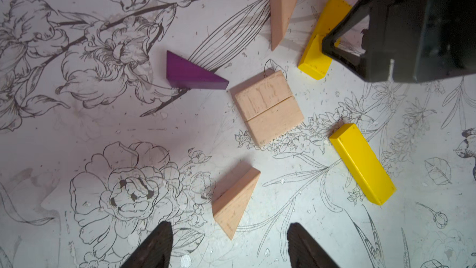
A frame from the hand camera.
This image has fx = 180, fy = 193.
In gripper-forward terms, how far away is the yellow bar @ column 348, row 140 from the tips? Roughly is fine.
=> 12 cm
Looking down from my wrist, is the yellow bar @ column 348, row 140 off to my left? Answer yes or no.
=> No
